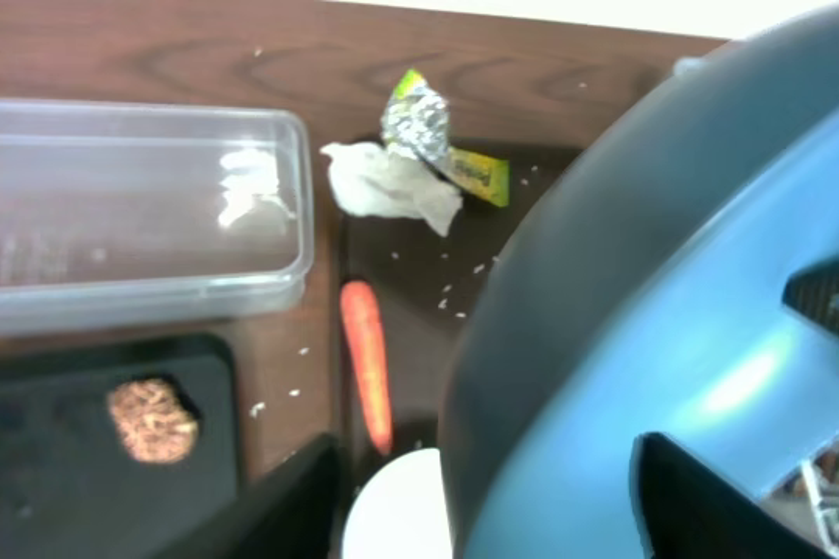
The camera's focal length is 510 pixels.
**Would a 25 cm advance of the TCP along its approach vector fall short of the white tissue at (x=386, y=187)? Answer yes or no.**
yes

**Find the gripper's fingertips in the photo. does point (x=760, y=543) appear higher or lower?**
lower

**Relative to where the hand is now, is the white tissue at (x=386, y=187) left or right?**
left

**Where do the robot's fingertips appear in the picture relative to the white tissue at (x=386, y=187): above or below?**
below

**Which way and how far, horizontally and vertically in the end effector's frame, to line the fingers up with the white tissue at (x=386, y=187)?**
9.5 cm to the left, then 5.2 cm down

